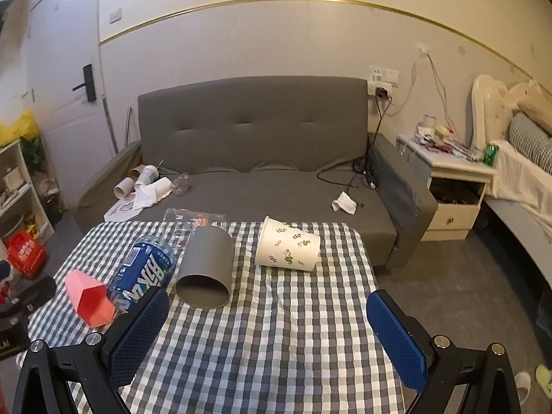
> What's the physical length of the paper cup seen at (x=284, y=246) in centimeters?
around 8 cm
